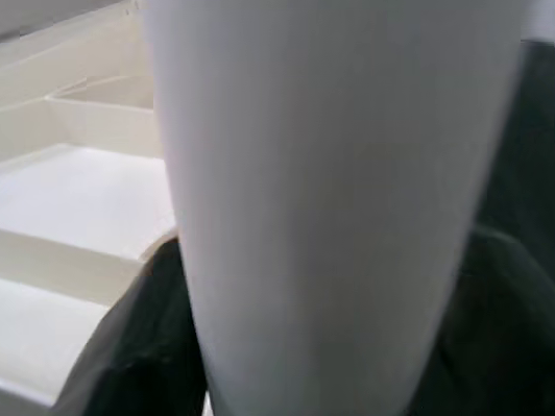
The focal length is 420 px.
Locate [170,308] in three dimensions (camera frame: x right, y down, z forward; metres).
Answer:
(-0.015, 0.014, 0.062)

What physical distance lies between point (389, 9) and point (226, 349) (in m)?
0.05

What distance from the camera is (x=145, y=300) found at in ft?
0.21

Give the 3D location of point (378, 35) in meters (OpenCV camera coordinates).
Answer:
(0.011, -0.018, 0.043)

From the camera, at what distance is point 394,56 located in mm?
45

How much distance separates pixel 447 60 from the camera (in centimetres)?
4.6

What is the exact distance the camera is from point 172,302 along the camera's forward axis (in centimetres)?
6.3

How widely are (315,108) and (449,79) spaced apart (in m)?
0.02

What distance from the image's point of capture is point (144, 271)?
0.225 feet

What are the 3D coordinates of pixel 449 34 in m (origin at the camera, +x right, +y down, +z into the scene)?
(0.019, -0.019, 0.045)

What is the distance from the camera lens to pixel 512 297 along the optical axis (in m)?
0.06

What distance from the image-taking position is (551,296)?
0.204 ft

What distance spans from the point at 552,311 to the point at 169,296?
0.06m

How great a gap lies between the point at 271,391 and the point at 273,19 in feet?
0.16

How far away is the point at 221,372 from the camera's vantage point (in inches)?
2.48

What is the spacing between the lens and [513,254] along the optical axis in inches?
2.67

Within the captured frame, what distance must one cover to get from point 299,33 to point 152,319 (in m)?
0.04
